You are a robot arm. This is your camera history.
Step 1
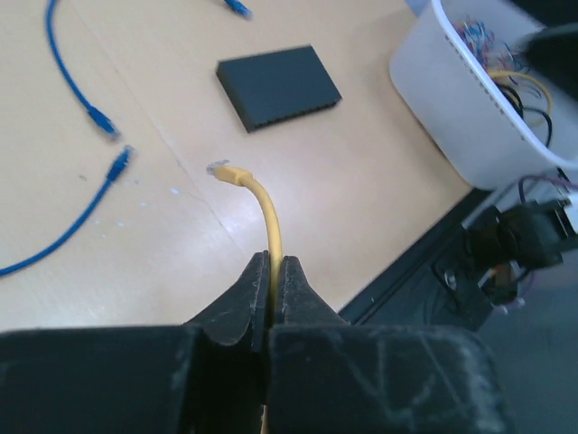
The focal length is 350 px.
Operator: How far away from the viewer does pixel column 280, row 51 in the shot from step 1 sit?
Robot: 0.502 metres.
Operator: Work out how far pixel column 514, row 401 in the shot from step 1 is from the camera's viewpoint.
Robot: 0.505 metres.
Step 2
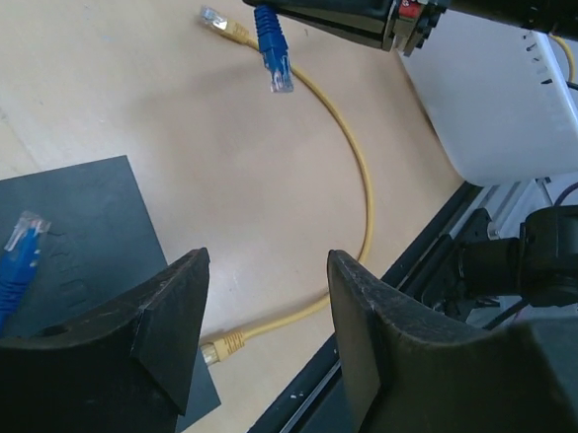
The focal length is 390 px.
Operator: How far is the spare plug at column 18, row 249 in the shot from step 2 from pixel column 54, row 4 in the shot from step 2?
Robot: 0.167 metres.
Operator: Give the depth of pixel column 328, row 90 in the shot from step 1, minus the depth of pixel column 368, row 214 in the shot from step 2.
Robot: 0.141 metres.
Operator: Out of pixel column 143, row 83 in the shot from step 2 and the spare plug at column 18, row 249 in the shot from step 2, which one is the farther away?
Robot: Pixel column 143, row 83 in the shot from step 2.
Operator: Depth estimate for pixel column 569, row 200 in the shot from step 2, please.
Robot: 0.659 metres.
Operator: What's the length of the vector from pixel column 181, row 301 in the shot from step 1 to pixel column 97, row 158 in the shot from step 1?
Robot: 0.181 metres.
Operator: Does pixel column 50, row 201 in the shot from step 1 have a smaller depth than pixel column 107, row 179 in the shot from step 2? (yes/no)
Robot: No.
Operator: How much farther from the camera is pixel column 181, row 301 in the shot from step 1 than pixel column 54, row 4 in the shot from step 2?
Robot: 0.137 metres.
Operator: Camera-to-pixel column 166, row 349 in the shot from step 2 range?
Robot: 0.099 metres.
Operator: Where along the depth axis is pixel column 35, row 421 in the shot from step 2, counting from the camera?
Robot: 0.053 metres.
